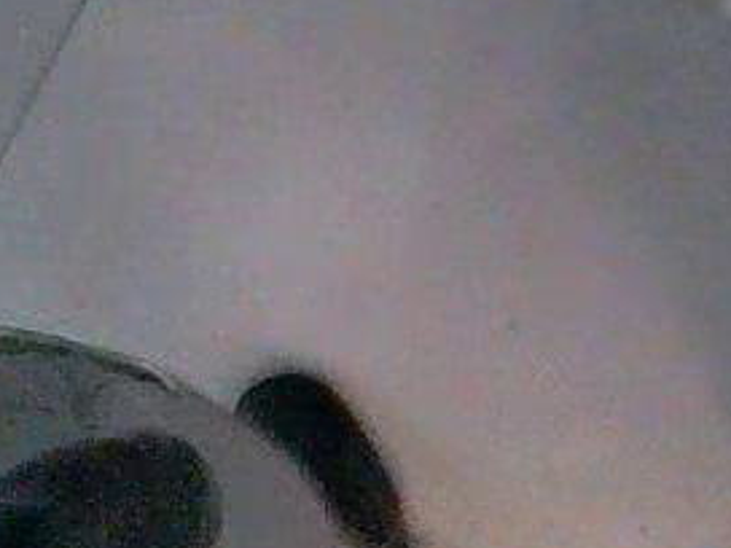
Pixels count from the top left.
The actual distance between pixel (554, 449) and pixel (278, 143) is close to 9.5 in.
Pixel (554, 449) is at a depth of 23.9 in.
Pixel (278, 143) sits 25.7 in from the camera.
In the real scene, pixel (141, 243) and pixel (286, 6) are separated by 6.5 in, point to point.
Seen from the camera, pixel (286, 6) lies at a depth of 26.3 in.
